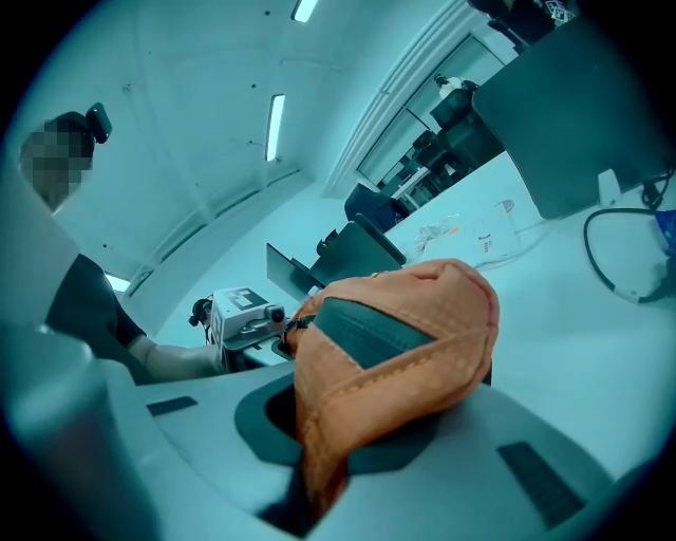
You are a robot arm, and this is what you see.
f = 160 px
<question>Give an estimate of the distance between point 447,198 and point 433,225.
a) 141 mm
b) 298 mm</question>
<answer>b)</answer>
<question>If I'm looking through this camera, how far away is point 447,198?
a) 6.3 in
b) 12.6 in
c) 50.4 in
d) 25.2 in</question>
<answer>d)</answer>
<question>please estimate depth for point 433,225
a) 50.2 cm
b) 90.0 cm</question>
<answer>a)</answer>
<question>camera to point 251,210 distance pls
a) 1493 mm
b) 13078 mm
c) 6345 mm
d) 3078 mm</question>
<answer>d)</answer>
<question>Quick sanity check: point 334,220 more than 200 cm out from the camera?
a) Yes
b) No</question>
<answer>a)</answer>
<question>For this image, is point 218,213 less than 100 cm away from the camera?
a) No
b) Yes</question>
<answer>a)</answer>
